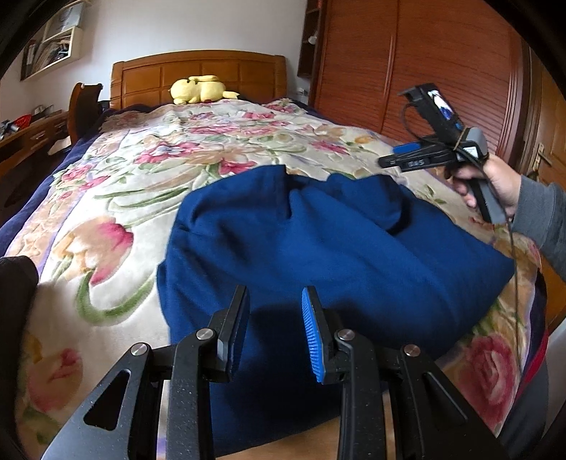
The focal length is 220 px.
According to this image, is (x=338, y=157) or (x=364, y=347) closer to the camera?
(x=364, y=347)

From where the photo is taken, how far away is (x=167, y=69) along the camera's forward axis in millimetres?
1114

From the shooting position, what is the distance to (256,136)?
703 millimetres

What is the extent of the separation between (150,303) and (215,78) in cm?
148.6

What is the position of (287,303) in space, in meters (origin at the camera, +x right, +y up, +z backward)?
(0.004, -0.053, -0.155)

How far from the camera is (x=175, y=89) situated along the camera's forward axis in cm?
108.0

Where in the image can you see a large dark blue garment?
(317, 248)

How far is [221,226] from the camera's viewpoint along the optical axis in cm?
22.6

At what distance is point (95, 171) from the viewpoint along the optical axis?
16.79 inches

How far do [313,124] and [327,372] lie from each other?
101.3 centimetres

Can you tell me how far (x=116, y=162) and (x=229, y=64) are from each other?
1.351 metres

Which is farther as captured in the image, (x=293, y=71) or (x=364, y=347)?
(x=293, y=71)

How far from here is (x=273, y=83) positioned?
1524mm

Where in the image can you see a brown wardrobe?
[425,69]

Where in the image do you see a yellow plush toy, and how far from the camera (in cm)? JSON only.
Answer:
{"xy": [198, 90], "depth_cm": 113.3}

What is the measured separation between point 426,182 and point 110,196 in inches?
30.73

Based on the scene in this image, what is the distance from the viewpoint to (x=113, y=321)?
0.148 m

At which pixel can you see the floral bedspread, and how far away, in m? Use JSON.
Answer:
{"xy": [137, 176], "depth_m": 0.392}

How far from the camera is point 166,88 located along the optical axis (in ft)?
3.862

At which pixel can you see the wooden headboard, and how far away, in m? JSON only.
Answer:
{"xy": [196, 72], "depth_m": 1.223}

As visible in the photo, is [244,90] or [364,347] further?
[244,90]

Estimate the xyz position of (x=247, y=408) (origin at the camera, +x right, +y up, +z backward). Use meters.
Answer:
(-0.019, -0.099, -0.094)
